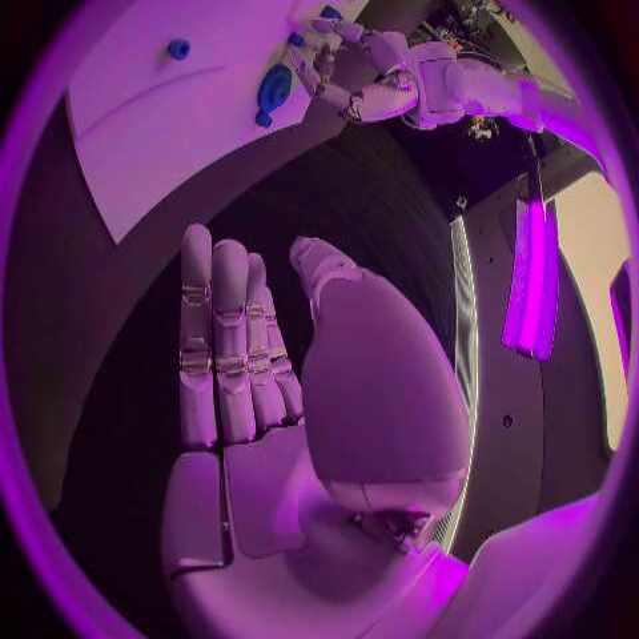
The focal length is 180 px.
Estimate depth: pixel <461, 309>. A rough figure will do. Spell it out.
one hundred eighty-two centimetres
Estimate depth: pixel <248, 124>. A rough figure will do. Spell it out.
nineteen centimetres
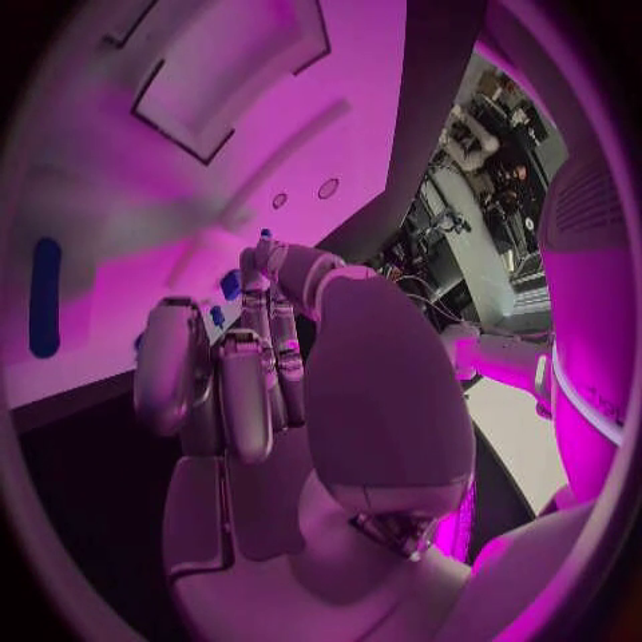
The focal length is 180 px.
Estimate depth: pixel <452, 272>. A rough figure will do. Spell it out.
one hundred twenty-two centimetres
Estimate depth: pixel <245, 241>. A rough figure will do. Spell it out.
fifteen centimetres
